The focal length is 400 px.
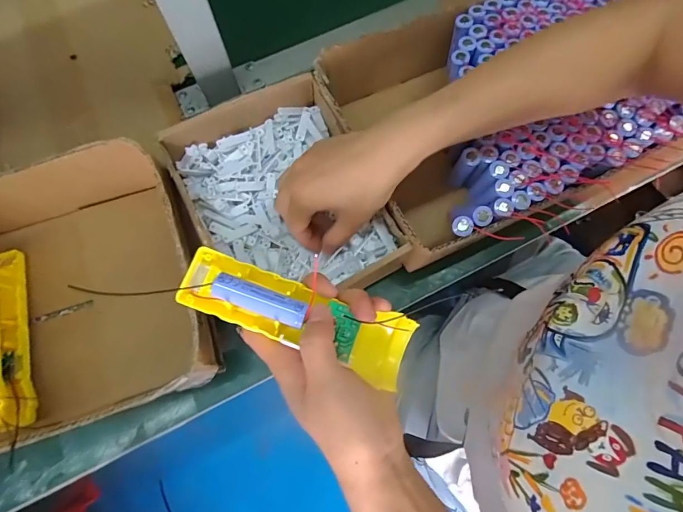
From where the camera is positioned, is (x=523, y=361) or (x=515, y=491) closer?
(x=515, y=491)

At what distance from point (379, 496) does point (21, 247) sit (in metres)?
0.40

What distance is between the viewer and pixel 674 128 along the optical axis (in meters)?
0.37

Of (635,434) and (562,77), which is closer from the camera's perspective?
(635,434)

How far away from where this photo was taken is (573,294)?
10.12 inches

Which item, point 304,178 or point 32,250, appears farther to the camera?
point 32,250

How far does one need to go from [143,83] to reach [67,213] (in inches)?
7.05

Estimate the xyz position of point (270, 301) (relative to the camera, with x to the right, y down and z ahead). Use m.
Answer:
(-0.047, 0.031, 0.266)

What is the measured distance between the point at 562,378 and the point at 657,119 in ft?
1.00

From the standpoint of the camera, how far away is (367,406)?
0.25m

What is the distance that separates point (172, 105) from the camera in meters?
0.46

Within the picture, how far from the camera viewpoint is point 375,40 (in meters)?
0.40

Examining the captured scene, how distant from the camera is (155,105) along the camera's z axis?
0.46m

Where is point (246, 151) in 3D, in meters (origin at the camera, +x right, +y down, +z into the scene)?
(-0.098, -0.107, 0.407)

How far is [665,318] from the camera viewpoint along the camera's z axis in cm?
20.4

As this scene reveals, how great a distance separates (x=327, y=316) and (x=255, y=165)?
21.8 cm

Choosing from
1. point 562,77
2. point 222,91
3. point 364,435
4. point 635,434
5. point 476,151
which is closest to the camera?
point 635,434

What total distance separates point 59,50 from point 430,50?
1.437 feet

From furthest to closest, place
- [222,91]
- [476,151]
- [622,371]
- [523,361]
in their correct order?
1. [222,91]
2. [476,151]
3. [523,361]
4. [622,371]

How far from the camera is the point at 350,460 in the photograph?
23.8cm

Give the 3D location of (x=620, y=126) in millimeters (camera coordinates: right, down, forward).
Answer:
(264, -123, 376)

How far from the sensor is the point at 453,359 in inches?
18.42

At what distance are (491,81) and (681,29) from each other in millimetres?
121
